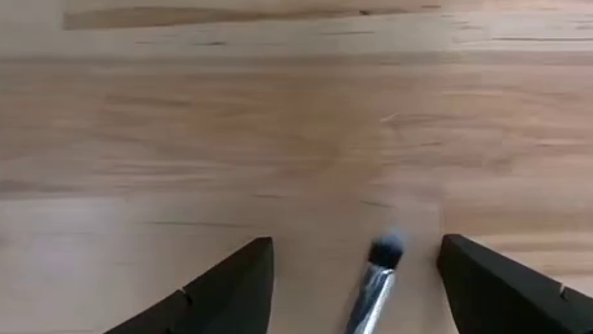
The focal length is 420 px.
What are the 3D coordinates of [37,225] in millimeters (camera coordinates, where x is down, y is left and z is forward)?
(16, 69, 114)

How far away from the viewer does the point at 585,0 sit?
0.107 m

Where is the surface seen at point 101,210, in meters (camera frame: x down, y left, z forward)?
(0.012, 0.052, 0.114)

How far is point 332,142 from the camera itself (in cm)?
11.0

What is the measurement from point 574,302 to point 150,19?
4.51 inches

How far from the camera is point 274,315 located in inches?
4.40

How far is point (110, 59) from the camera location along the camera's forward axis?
0.113m

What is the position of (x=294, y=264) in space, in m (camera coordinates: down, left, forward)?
(0.026, 0.000, 0.111)

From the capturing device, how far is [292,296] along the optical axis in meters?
0.111

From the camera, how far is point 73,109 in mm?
114

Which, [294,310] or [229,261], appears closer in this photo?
[229,261]

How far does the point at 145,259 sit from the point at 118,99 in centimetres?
4.3

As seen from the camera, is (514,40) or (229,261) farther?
(514,40)

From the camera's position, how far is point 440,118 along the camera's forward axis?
0.358 feet

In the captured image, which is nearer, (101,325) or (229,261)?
(229,261)

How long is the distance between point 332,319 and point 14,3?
0.389 ft

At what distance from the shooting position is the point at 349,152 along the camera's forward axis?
0.110 meters

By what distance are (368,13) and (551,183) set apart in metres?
0.068

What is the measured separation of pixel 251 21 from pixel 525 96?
0.251 ft

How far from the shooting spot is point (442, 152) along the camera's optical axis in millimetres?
109
